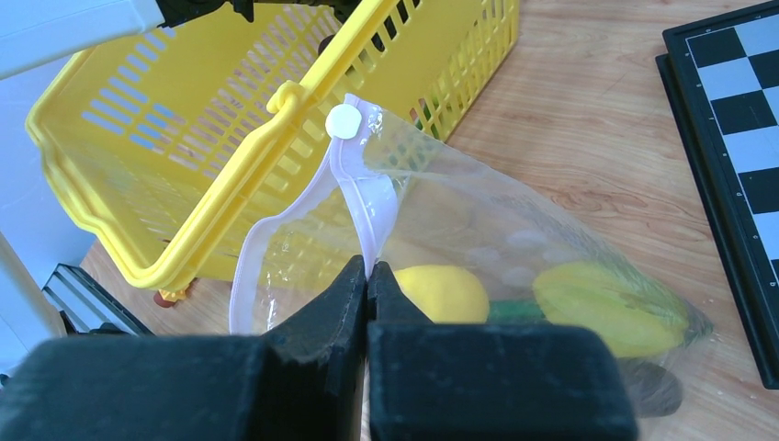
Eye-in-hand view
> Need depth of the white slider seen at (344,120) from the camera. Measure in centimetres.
15.5 cm
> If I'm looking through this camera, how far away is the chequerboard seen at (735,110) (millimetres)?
326 mm
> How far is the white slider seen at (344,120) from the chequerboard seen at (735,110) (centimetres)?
35.6 cm
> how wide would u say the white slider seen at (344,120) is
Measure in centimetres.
1.3 cm
